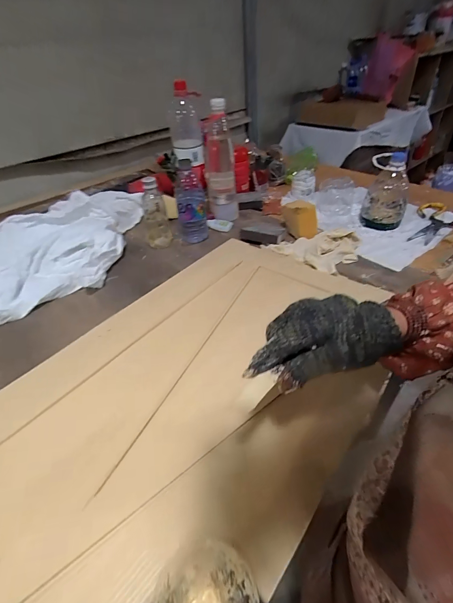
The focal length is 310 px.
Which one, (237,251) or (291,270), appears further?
(237,251)

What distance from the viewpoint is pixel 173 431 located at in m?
0.407

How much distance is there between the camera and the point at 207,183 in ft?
2.886

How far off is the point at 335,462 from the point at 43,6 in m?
1.050

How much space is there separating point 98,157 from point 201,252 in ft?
2.294

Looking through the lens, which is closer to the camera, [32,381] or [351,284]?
[32,381]

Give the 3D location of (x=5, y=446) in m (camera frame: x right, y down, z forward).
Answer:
(-0.270, 0.178, 0.377)

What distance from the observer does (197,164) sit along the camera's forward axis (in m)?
0.882

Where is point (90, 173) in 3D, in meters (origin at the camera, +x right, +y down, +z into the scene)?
(-0.498, -0.473, 1.133)

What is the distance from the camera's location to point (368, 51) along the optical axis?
146.6 centimetres

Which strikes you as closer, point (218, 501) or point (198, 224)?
point (218, 501)

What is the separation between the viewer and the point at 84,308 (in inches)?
24.44

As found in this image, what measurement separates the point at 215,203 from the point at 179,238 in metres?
0.145

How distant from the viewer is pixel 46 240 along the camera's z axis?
0.714 meters

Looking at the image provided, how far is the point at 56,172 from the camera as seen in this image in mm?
1059

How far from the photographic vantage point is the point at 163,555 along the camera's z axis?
289 mm

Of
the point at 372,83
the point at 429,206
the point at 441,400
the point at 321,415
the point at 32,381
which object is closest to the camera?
the point at 441,400

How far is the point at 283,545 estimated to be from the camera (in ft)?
0.938

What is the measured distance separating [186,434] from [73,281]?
16.16 inches

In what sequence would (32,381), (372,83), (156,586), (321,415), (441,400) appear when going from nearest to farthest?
(441,400) < (156,586) < (321,415) < (32,381) < (372,83)

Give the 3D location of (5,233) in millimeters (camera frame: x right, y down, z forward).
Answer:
(-524, -162, 731)

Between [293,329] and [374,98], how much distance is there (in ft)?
5.351

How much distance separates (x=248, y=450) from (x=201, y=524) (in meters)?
0.087
